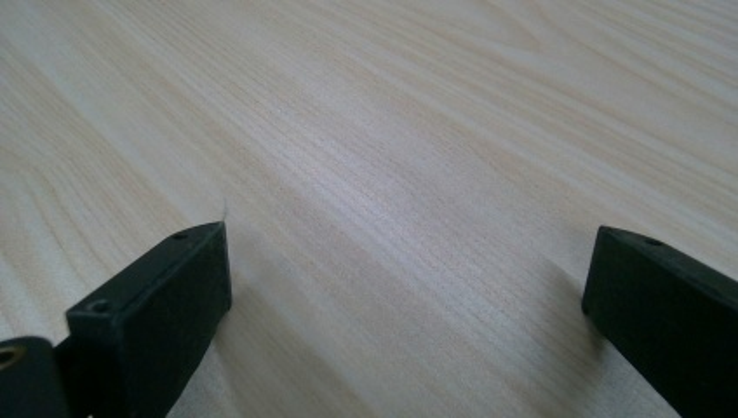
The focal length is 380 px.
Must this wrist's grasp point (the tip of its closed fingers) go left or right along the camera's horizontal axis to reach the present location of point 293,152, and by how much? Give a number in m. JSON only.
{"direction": "left", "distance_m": 0.033}

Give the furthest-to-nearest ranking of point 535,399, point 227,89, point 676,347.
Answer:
point 227,89 > point 535,399 > point 676,347

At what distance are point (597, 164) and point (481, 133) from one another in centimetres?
3.7

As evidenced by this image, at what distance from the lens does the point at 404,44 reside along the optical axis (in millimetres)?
143

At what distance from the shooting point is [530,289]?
100 millimetres

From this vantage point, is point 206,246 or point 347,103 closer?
point 206,246

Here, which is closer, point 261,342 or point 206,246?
point 206,246

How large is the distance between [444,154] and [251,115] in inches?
2.58

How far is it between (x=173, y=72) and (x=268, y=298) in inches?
3.71

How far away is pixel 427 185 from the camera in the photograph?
0.376 feet

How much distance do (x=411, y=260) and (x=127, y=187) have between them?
8.9 centimetres

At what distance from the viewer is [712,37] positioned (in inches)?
5.65

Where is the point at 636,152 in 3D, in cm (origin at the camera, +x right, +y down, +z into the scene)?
(8.5, -1.8, 12.0)

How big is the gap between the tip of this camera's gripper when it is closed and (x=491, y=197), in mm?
30

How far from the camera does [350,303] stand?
0.10m

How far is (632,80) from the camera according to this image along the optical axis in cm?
13.4

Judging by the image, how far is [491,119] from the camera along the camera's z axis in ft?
0.41

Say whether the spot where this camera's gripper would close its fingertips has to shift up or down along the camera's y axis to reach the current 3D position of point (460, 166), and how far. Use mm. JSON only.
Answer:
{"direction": "up", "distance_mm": 20}

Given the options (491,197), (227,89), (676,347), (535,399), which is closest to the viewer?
(676,347)

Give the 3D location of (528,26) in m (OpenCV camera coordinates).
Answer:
(0.063, -0.071, 0.148)

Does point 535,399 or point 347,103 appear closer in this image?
point 535,399

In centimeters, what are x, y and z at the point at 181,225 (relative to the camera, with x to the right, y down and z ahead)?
(-5.4, 0.5, 10.9)

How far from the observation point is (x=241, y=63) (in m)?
0.14

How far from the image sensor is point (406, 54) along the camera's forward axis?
0.14 meters

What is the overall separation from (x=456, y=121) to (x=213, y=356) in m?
0.10

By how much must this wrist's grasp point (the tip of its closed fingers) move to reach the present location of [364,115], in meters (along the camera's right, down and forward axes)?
(-0.010, -0.038, 0.015)

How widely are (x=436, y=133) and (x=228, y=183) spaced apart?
67mm
